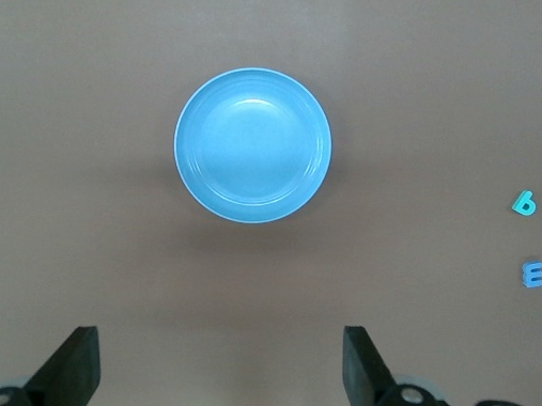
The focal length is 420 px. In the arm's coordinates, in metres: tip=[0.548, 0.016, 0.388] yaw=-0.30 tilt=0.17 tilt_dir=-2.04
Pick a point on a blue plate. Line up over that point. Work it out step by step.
Blue plate: pixel (252, 131)
Where the gripper would land: (248, 150)
Error right in the picture: about 0.006 m
Error up in the picture: about 0.024 m
Picture right, in the arm's axes = (cos(yaw), sin(yaw)) = (cos(-0.30), sin(-0.30)) = (0.955, -0.296)
Picture up, in the arm's axes = (-sin(yaw), cos(yaw)) = (0.296, 0.955)
Move = error right * picture right + error up * picture up = 0.006 * (0.955, -0.296) + 0.024 * (0.296, 0.955) = (0.013, 0.021) m
New position = tip + move = (0.548, 0.016) + (0.013, 0.021) = (0.561, 0.037) m
Length of the move = sqrt(0.013^2 + 0.021^2) = 0.025 m
Lined up before the move (within 0.02 m)? 0.025 >= 0.02, so no
